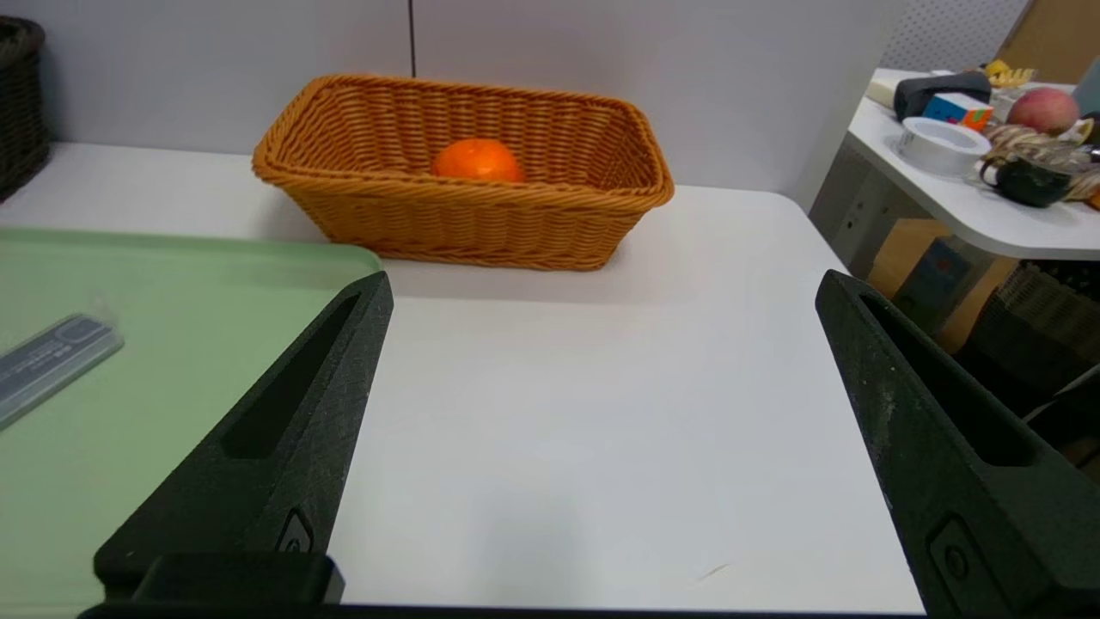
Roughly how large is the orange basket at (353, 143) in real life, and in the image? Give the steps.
True span: about 28.9 cm
Edge pixels: (254, 155), (672, 192)
Span in pixels = sqrt((672 - 254)^2 + (192 - 155)^2) = 420 px
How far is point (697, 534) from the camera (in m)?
0.294
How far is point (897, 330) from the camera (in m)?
0.099
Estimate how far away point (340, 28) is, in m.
0.479
